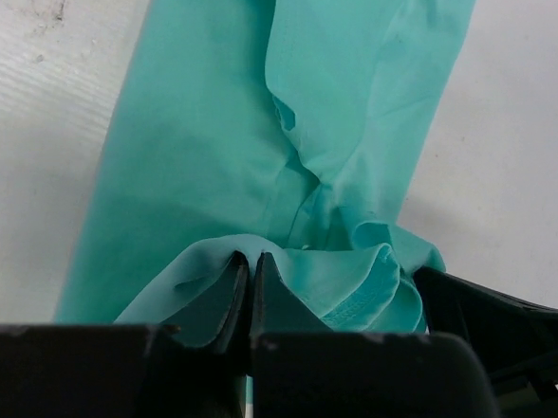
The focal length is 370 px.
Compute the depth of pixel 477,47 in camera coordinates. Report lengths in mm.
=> around 344 millimetres
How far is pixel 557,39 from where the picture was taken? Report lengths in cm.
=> around 41.1 centimetres
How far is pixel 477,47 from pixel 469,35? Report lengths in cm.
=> around 1.8 centimetres
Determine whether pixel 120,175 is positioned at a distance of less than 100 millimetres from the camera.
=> nope
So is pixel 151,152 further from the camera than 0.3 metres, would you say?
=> nope
